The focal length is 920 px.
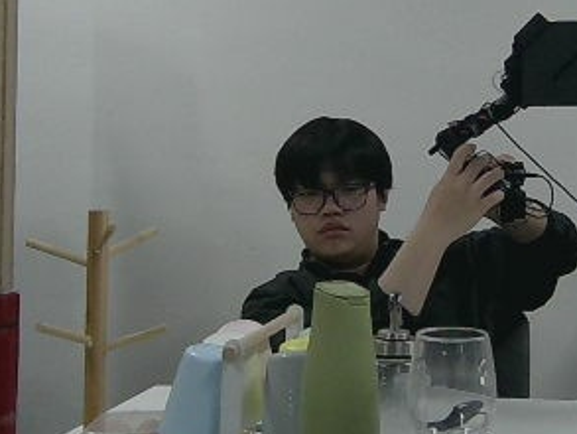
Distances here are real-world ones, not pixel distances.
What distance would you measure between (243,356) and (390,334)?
15.7cm

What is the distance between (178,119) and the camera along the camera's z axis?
270.8cm

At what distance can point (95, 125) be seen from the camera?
2.761m

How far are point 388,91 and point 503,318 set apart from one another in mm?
1140

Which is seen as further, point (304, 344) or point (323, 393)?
point (304, 344)

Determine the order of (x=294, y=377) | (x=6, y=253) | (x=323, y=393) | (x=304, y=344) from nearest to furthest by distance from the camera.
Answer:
(x=323, y=393), (x=294, y=377), (x=304, y=344), (x=6, y=253)

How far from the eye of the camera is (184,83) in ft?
8.863

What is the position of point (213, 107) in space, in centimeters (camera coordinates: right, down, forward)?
(-21.6, -31.9, 268.4)

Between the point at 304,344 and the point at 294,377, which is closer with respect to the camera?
the point at 294,377

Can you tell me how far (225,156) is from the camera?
268.0 cm

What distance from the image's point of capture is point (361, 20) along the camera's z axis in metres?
2.579

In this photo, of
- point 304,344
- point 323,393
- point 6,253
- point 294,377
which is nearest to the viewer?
point 323,393

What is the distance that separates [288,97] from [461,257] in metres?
1.186

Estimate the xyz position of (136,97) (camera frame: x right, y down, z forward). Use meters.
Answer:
(-0.442, -0.352, 2.733)

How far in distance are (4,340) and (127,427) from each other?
0.770 feet

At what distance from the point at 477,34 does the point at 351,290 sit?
1.886 m

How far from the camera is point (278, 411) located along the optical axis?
0.866m

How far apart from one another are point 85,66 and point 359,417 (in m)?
2.189

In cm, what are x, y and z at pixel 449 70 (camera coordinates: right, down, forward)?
(45.3, -41.2, 252.9)

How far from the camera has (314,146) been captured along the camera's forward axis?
1466 millimetres

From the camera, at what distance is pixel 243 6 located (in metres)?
2.656

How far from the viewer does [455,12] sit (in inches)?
99.16
